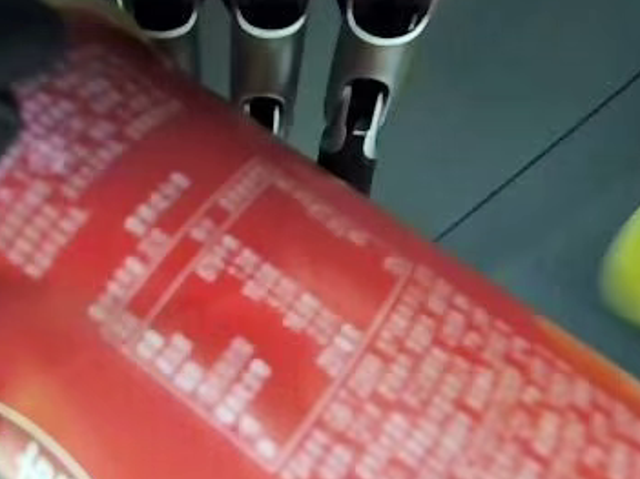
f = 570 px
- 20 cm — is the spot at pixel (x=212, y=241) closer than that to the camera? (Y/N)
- Y
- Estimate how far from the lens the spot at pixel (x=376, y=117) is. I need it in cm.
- About 12.3 cm from the camera.
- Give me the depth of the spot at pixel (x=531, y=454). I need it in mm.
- Close to 79 mm.
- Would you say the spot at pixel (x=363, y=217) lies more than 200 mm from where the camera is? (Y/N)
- N
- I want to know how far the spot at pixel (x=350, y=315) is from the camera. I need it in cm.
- Roughly 8.0 cm from the viewpoint.
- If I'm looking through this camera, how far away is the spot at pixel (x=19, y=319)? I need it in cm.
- I'd estimate 7.2 cm.
